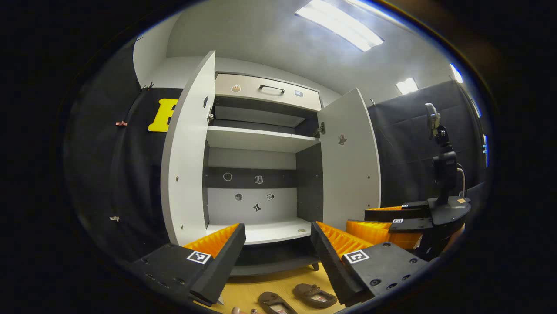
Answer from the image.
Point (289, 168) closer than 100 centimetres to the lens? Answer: Yes
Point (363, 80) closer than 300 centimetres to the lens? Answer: Yes
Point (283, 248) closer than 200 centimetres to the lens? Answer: Yes
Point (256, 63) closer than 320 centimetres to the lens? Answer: Yes
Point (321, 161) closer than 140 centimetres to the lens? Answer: Yes
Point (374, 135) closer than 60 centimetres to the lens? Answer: Yes
